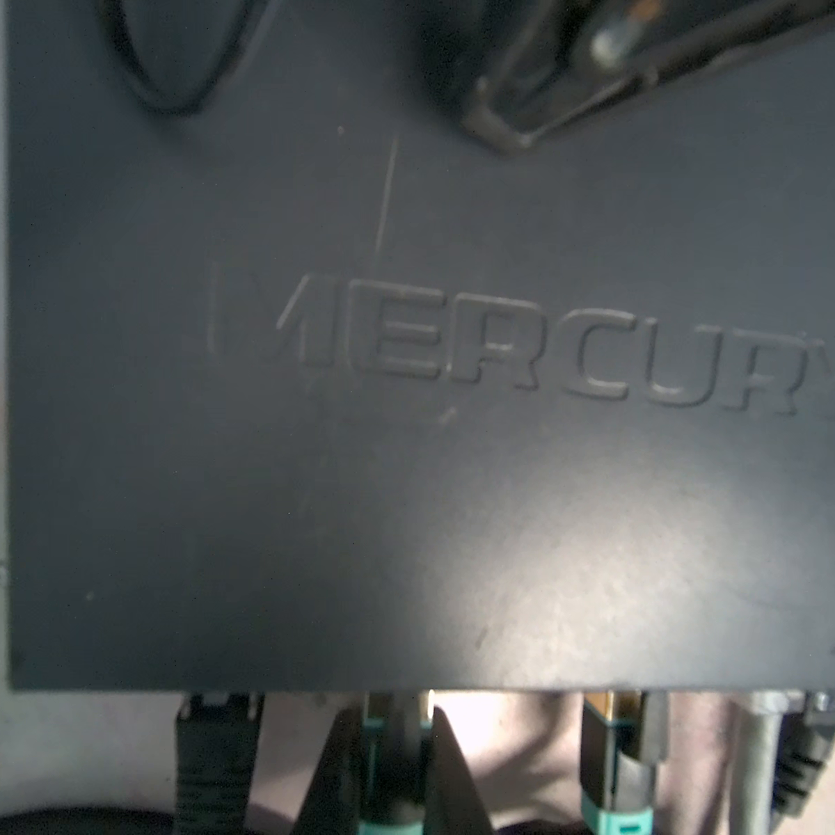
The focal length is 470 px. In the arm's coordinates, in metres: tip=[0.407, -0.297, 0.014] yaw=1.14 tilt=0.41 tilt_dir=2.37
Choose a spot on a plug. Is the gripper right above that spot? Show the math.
Plug: at (386, 767)
Going straight down, the gripper lands at: (384, 721)
Gap right in the picture ≈ -0.002 m
Gap up in the picture ≈ 0.001 m
Picture right, in the arm's axes = (cos(yaw), sin(yaw)) = (cos(1.14), sin(1.14)) = (0.418, 0.909)
Picture up, in the arm's axes = (-sin(yaw), cos(yaw)) = (-0.909, 0.418)
Move = gap right × picture right + gap up × picture up = -0.002 × (0.418, 0.909) + 0.001 × (-0.909, 0.418) = (-0.002, -0.001) m
New position = tip + move = (0.407, -0.297) + (-0.002, -0.001) = (0.405, -0.298) m
Length of the move = √((-0.002)² + (-0.001)²) = 0.002 m
Lined up (within 0.02 m)? 0.002 < 0.02, so yes
